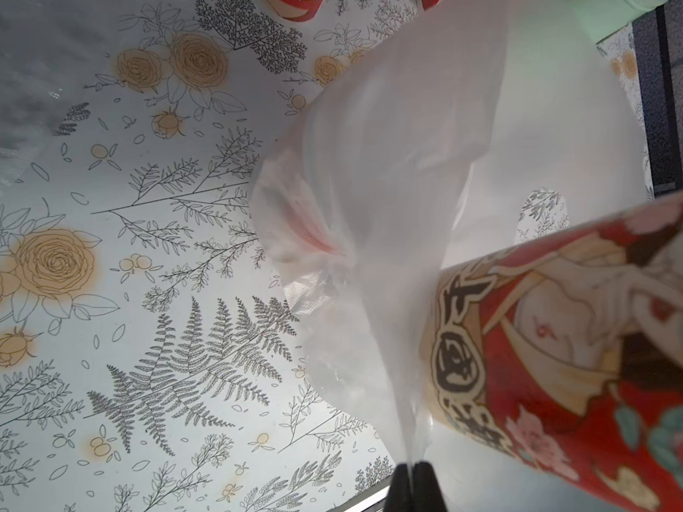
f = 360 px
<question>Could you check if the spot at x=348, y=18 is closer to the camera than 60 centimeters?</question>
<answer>yep</answer>
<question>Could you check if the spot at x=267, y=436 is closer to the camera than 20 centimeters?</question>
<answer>nope</answer>
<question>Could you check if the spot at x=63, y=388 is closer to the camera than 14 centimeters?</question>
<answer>nope</answer>
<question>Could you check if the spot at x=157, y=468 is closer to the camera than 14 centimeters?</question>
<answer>nope</answer>
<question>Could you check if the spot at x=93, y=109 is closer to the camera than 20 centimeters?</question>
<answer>nope</answer>
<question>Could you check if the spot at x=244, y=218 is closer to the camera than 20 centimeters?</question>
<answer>nope</answer>
